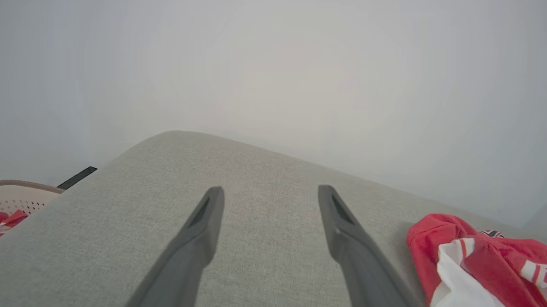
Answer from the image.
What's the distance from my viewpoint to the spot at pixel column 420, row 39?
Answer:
~47.3 centimeters.
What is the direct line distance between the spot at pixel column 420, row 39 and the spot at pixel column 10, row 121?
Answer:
~92.5 centimeters.
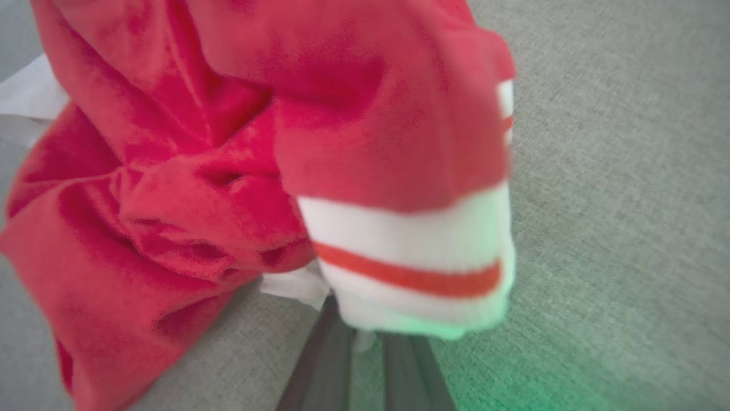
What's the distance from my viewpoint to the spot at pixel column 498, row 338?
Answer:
~8.6 centimeters.
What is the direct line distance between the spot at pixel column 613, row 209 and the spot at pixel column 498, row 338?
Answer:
~6.1 centimeters.
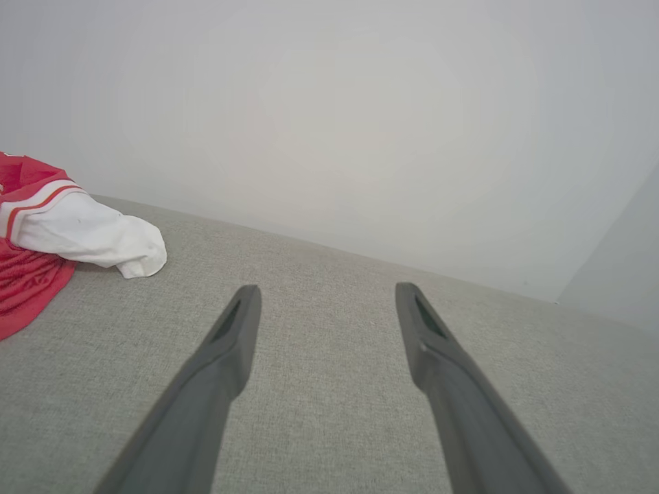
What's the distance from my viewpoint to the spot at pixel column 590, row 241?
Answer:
~69.7 centimeters.
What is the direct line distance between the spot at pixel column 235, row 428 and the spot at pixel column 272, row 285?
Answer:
~14.9 centimeters.
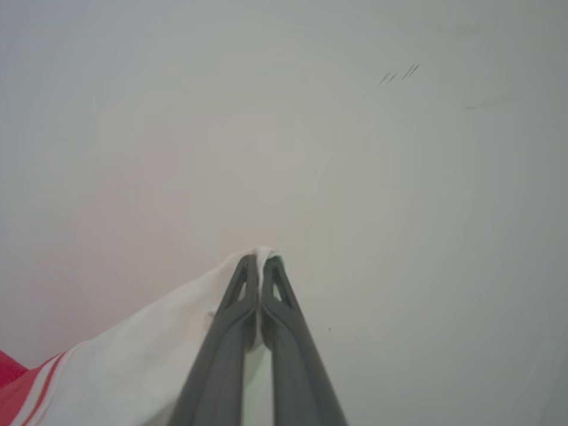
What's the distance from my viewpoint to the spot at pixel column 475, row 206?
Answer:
~32.8 centimeters.
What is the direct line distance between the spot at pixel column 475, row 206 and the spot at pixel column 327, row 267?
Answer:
~16.8 centimeters.
